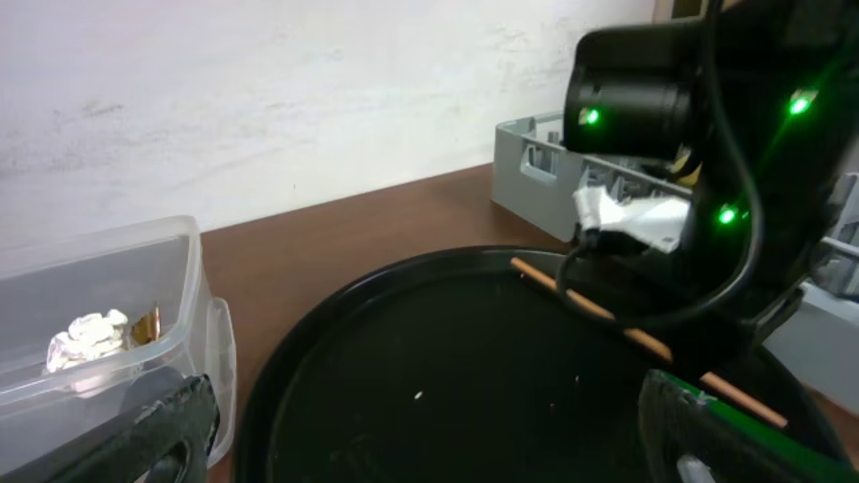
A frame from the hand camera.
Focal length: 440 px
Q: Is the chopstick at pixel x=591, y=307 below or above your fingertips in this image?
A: The chopstick at pixel x=591, y=307 appears above the fingertips in the image.
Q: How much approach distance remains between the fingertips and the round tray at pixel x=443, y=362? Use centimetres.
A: Counting only the direction the gripper points, the round tray at pixel x=443, y=362 is ahead of the jaw tips by 19.2 centimetres.
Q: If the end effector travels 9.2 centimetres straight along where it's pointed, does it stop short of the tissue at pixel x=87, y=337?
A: yes
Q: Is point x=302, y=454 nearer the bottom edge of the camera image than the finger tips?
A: Yes.
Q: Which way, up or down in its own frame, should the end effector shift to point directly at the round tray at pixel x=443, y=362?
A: For pointing at the round tray at pixel x=443, y=362, the required vertical shift in the gripper's own frame is down.
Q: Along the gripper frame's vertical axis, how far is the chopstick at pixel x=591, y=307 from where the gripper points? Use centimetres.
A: The gripper's vertical error to the chopstick at pixel x=591, y=307, expressed in its own frame, is 14.0 centimetres down.
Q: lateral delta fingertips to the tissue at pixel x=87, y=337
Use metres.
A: Taken left-right from the claw, the tissue at pixel x=87, y=337 is located 0.258 metres to the left.
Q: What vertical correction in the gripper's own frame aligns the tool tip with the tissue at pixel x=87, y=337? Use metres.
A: The up/down offset of the tissue at pixel x=87, y=337 from the tool axis, in the gripper's frame, is 0.135 metres down.
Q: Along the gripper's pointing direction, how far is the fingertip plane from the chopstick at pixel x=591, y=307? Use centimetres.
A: The remaining forward travel before the fingers are even with the chopstick at pixel x=591, y=307 is 23.7 centimetres.
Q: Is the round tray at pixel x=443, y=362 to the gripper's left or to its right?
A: For alignment with the round tray at pixel x=443, y=362, the direction of travel is right.
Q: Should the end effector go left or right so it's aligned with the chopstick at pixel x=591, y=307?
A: To bring the tool in line with the chopstick at pixel x=591, y=307, nudge it right.
